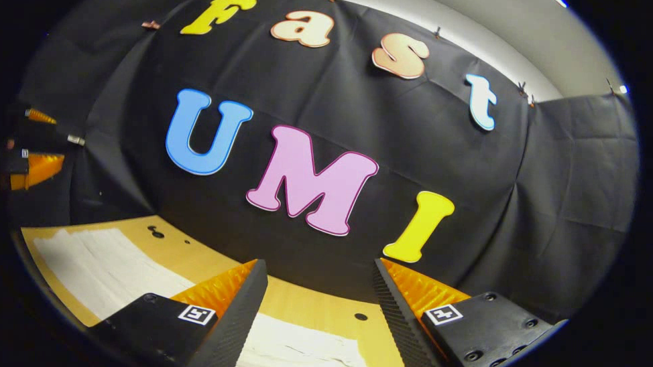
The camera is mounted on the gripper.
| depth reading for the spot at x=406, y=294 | 3.6 inches |
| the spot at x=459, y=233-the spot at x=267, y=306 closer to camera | The spot at x=267, y=306 |
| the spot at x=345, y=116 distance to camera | 24.1 inches |
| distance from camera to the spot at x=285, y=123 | 24.1 inches |
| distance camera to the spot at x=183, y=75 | 22.5 inches |
